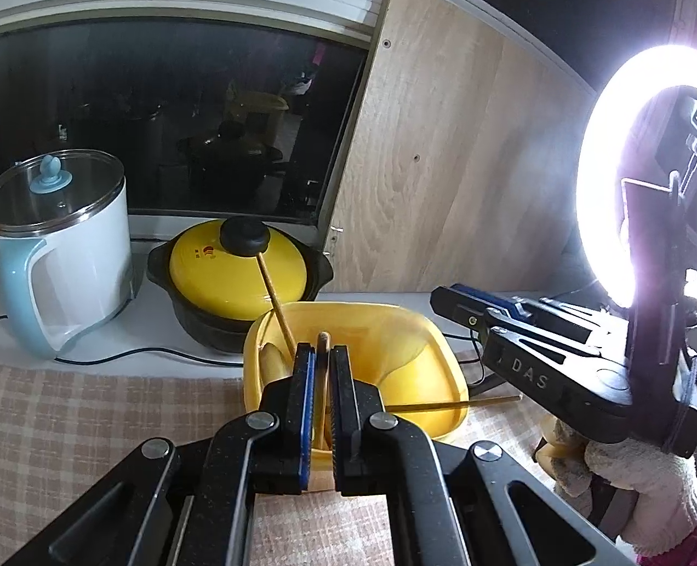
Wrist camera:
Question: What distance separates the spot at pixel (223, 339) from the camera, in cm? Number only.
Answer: 30.9

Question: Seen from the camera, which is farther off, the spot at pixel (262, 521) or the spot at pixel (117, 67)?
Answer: spot at pixel (117, 67)

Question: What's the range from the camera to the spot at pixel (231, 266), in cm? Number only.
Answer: 29.7

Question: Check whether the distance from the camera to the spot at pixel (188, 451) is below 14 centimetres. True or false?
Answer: true

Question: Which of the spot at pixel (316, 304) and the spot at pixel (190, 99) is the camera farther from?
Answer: spot at pixel (190, 99)

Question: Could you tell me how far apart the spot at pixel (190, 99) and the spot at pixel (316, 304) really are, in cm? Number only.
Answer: 31.8

